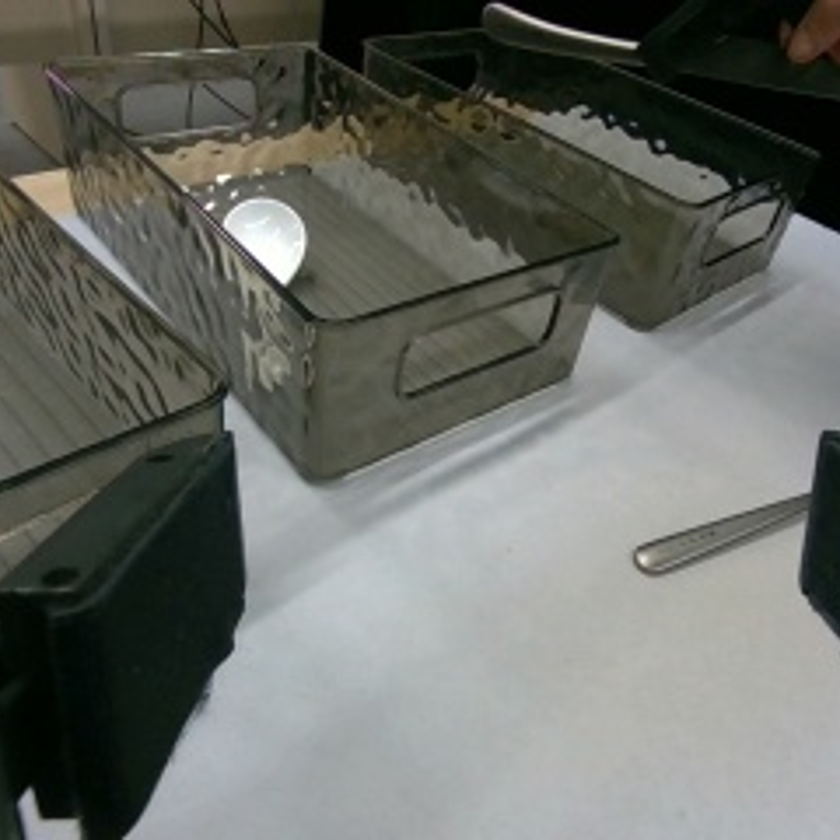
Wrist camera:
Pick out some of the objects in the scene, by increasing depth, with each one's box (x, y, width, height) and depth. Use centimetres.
1. clear gray plastic bin: [49, 46, 567, 434], 41.4 cm
2. clear gray plastic bin: [364, 32, 455, 297], 52.2 cm

